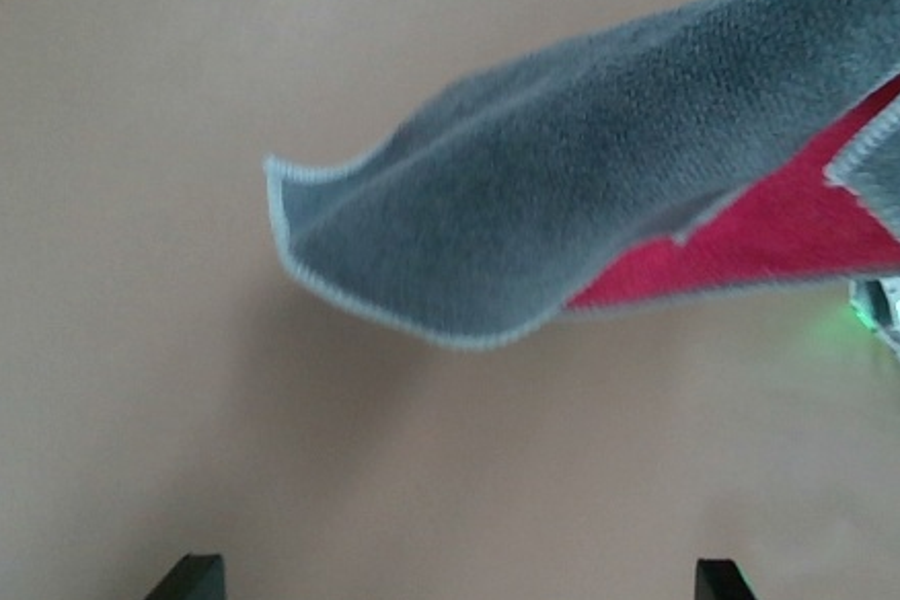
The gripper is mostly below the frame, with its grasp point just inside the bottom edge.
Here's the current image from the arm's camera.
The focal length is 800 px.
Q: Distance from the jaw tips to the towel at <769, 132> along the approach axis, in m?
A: About 0.088 metres.
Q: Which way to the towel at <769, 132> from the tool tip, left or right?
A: Right.
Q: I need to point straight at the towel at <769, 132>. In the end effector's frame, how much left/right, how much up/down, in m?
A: 0.088 metres right; 0.098 metres up.
